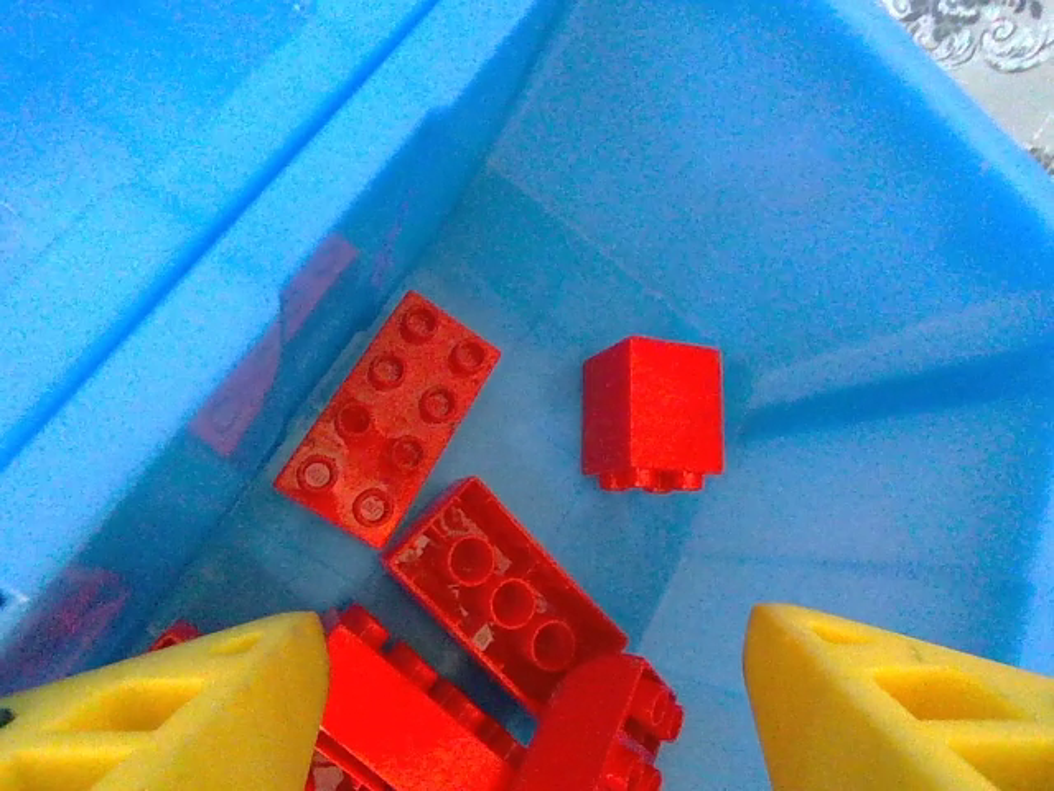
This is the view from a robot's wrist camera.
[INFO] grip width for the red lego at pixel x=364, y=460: 1.2 in.
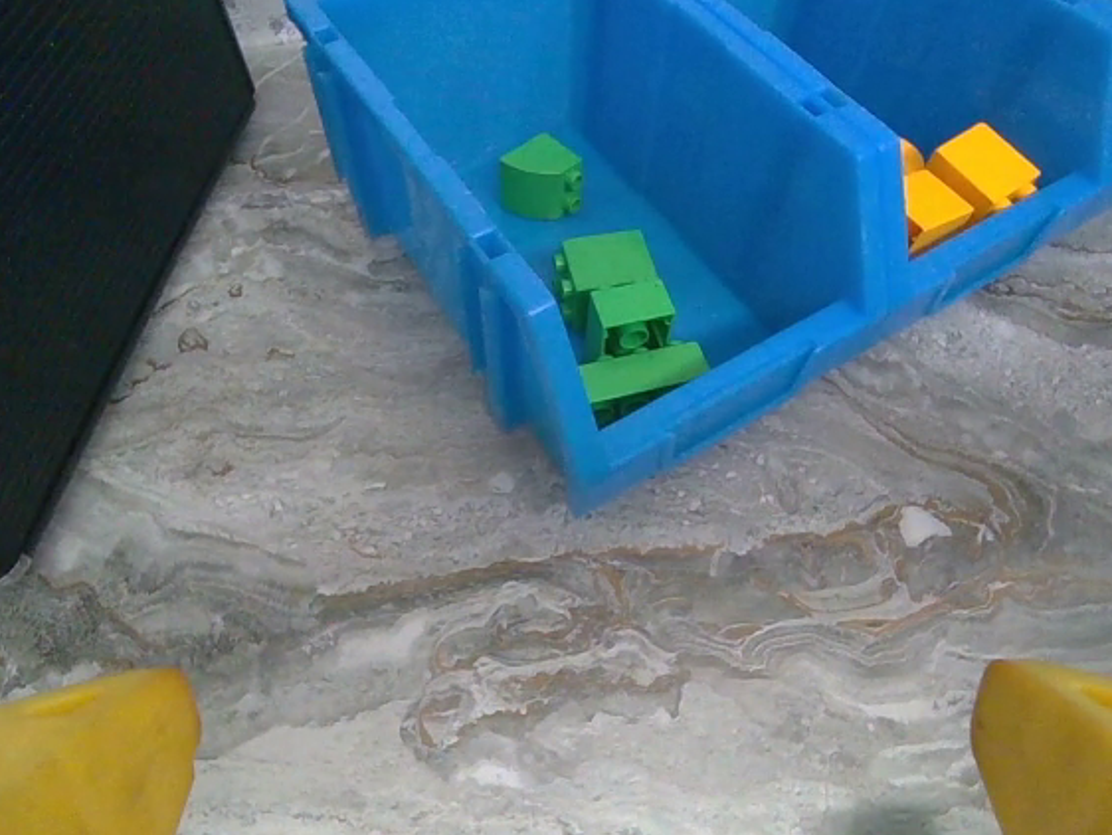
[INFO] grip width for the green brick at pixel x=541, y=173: 1.6 in.
